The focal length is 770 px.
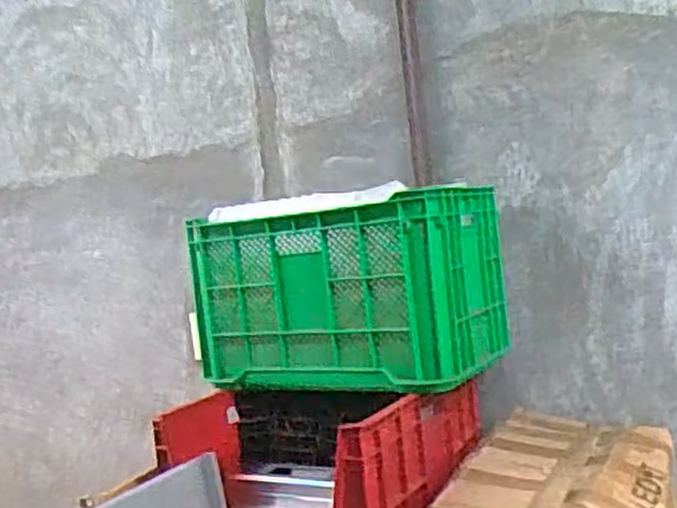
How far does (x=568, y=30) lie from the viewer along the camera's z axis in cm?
151.9

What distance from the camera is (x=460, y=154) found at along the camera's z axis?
5.244 feet

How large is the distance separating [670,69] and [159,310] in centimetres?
134.8

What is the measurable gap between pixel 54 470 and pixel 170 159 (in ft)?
3.40

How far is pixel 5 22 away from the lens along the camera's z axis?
2.31 meters

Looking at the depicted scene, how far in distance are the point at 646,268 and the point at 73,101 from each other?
1.58m

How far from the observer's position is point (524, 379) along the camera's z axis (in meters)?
1.55

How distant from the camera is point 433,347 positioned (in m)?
1.23

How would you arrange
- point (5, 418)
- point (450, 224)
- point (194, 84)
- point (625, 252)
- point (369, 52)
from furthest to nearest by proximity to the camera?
point (5, 418) > point (194, 84) > point (369, 52) > point (625, 252) > point (450, 224)

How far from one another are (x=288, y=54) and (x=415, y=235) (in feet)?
2.62

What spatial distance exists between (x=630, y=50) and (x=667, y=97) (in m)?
0.11

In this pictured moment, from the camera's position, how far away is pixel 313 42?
5.933 feet

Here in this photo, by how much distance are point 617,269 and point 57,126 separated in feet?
5.18

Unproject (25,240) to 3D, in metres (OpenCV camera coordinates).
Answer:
(-0.942, -0.040, 2.287)

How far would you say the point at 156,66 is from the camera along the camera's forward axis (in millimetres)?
2011

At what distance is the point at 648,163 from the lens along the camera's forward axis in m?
1.46

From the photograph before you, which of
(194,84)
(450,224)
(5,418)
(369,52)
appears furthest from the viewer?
(5,418)

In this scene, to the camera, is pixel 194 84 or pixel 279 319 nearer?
pixel 279 319

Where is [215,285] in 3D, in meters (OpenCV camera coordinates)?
(-0.230, 0.059, 1.437)

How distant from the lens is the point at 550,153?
153.1cm

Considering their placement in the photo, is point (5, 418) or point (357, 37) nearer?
point (357, 37)

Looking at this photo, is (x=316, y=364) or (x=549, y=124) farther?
(x=549, y=124)

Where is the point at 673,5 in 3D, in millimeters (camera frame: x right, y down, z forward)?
(613, -455, 1437)
